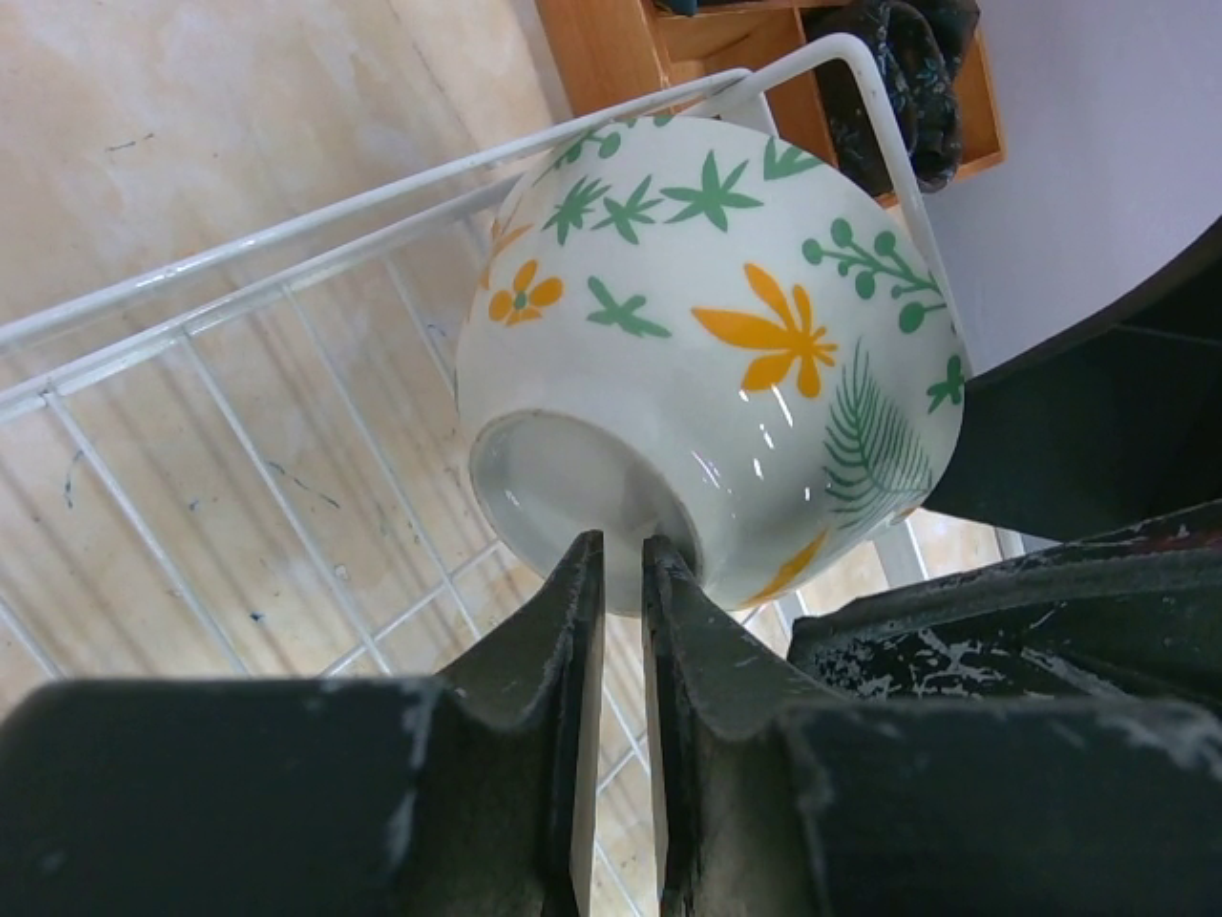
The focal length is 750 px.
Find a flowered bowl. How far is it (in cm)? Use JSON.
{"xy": [711, 354], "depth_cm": 12.4}
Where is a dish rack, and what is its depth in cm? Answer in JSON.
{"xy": [235, 497], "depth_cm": 20.7}
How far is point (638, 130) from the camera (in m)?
0.143
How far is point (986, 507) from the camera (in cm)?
17.8
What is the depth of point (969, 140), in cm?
41.1
